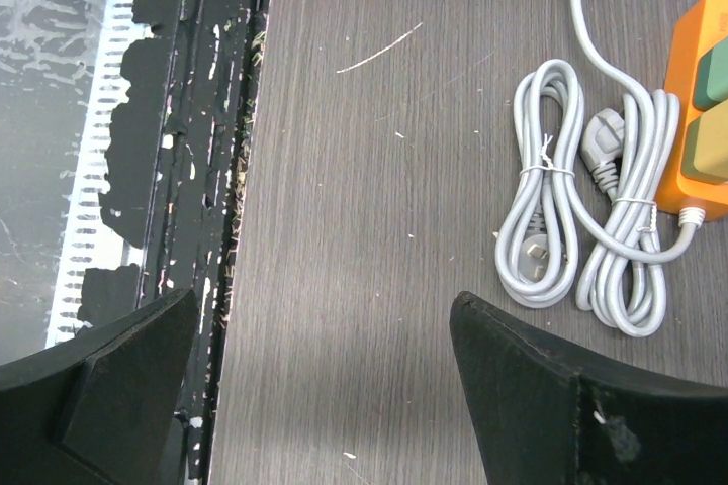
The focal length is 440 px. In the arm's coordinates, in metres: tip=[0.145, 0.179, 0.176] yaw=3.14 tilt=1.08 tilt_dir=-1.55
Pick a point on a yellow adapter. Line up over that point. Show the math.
Yellow adapter: pixel (722, 157)
Going straight down, the gripper lands at: (331, 320)
Error right in the picture ~ 0.226 m
Error up in the picture ~ 0.088 m
Picture right, in the arm's axes = (cos(yaw), sin(yaw)) = (cos(3.14), sin(3.14)) = (-1.000, 0.002)
Picture up, in the arm's axes = (-sin(yaw), cos(yaw)) = (-0.002, -1.000)
Move = error right * picture right + error up * picture up = 0.226 * (-1.000, 0.002) + 0.088 * (-0.002, -1.000) = (-0.226, -0.088) m
New position = tip + move = (0.145, 0.179) + (-0.226, -0.088) = (-0.081, 0.091) m
Distance to move = sqrt((-0.226)**2 + (-0.088)**2) = 0.243 m
Lined up before moving (within 0.02 m)? 0.243 >= 0.02, so no
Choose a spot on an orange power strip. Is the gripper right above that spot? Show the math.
Orange power strip: pixel (695, 196)
Going straight down, the gripper lands at: (331, 320)
Error right in the picture ~ 0.232 m
Error up in the picture ~ 0.075 m
Picture right, in the arm's axes = (cos(yaw), sin(yaw)) = (cos(3.14), sin(3.14)) = (-1.000, 0.002)
Picture up, in the arm's axes = (-sin(yaw), cos(yaw)) = (-0.002, -1.000)
Move = error right * picture right + error up * picture up = 0.232 * (-1.000, 0.002) + 0.075 * (-0.002, -1.000) = (-0.232, -0.075) m
New position = tip + move = (0.145, 0.179) + (-0.232, -0.075) = (-0.087, 0.104) m
Distance to move = sqrt((-0.232)**2 + (-0.075)**2) = 0.244 m
Lined up (within 0.02 m)? 0.244 >= 0.02, so no
